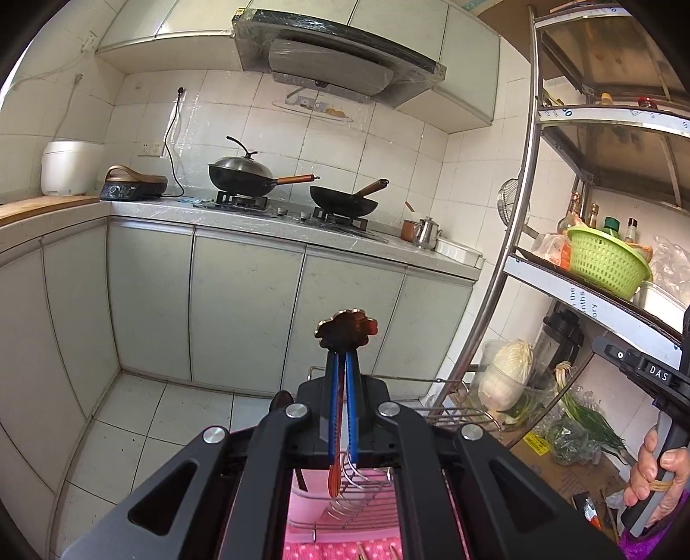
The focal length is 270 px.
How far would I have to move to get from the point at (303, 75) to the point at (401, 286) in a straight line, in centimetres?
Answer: 120.1 centimetres.
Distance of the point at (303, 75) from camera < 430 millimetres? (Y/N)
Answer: N.
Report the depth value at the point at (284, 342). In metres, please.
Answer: 1.005 metres.
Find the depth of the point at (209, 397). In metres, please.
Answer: 1.002 metres.
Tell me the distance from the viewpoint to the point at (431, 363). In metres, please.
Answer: 1.241 metres.
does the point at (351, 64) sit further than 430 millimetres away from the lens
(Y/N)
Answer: Y.
